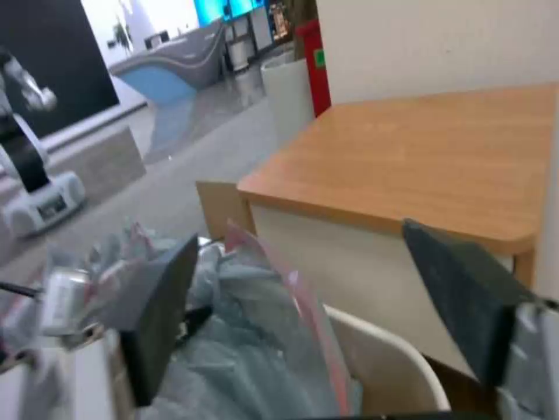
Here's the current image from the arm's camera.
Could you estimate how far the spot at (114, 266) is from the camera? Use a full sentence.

The scene depth at the spot at (114, 266) is 99.2 cm.

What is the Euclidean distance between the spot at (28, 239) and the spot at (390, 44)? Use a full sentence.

The straight-line distance between the spot at (28, 239) and the spot at (390, 44) is 269.4 cm.

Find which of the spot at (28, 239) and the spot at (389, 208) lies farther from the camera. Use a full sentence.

Out of the spot at (28, 239) and the spot at (389, 208), the one further from the camera is the spot at (28, 239).

